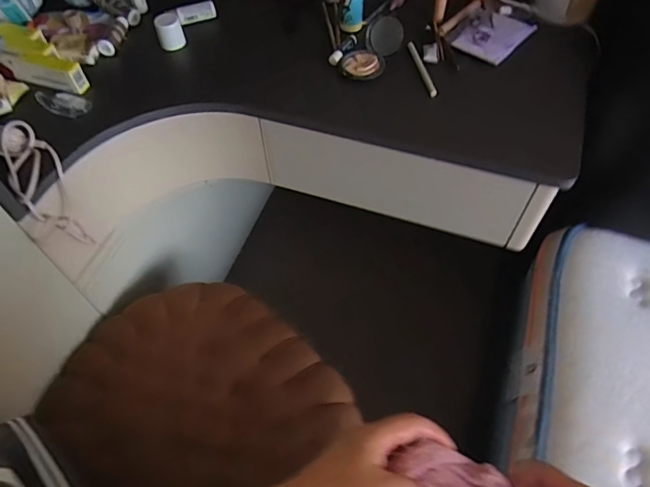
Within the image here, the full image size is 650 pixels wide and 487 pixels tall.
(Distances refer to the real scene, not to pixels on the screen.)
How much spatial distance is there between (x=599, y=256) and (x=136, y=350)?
2.807 ft

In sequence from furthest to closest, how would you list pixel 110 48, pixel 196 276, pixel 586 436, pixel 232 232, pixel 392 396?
1. pixel 392 396
2. pixel 232 232
3. pixel 196 276
4. pixel 110 48
5. pixel 586 436

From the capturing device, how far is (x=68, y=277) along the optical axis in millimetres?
791

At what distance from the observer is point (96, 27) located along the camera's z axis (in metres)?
0.852

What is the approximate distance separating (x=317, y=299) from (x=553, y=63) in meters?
0.949

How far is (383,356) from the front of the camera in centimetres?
146.0

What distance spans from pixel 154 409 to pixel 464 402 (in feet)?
2.911

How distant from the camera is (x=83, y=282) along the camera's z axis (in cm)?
82.0

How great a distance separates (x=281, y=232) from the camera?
4.831 feet

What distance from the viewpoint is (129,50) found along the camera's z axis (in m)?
0.855

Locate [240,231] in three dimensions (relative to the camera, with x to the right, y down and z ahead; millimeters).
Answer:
(-245, -35, 1401)

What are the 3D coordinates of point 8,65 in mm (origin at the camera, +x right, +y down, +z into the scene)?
(-506, -284, 771)

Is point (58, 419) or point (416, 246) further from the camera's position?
point (416, 246)

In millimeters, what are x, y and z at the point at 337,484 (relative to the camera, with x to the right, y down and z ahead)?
(8, 158, 316)

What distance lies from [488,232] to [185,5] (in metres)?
0.659

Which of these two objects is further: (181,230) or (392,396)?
(392,396)

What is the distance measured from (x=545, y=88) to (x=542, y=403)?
0.493m

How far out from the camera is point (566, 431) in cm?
73.7

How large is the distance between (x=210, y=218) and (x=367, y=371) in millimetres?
696

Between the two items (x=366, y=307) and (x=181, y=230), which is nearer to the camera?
(x=181, y=230)

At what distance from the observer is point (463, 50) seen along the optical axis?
788 mm

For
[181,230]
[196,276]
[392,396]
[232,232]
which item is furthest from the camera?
[392,396]

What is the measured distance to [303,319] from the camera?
152.0cm
